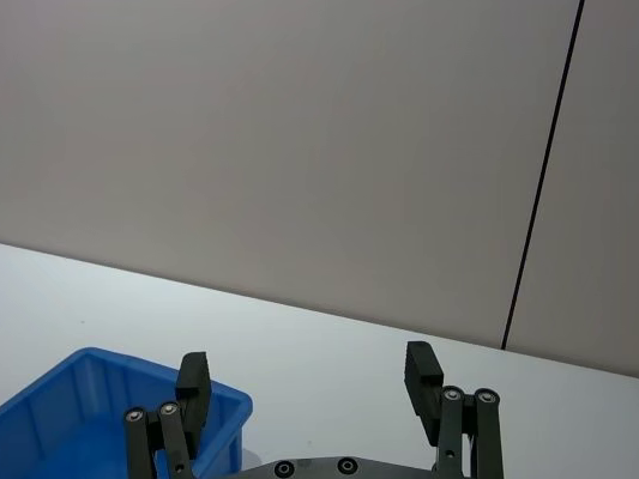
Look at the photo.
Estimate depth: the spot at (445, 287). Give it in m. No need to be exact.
0.58 m
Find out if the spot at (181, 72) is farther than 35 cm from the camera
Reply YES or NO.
YES
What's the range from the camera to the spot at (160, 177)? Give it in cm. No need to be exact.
65 cm
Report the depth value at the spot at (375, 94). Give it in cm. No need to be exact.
52 cm
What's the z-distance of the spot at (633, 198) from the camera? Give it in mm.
481 mm
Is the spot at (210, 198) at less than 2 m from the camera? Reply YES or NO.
YES
